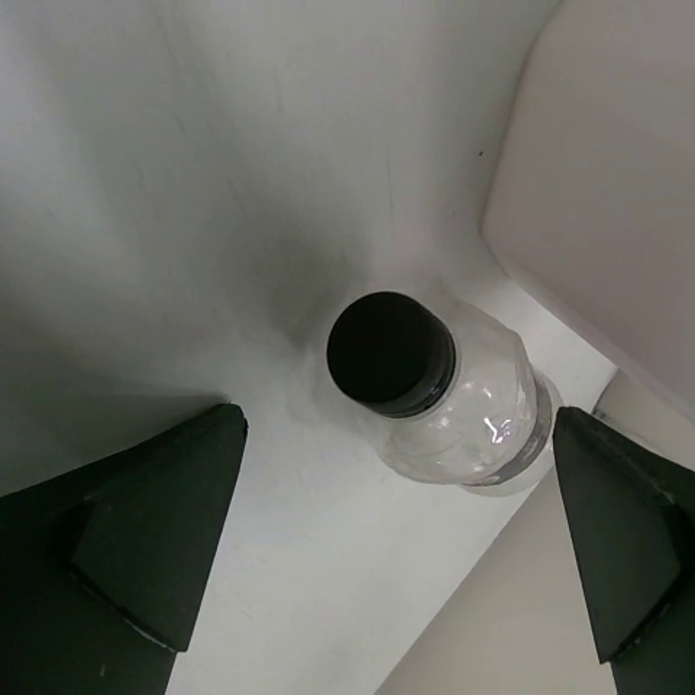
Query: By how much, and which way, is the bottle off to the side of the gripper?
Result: 18 mm to the right
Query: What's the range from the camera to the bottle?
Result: 160 mm
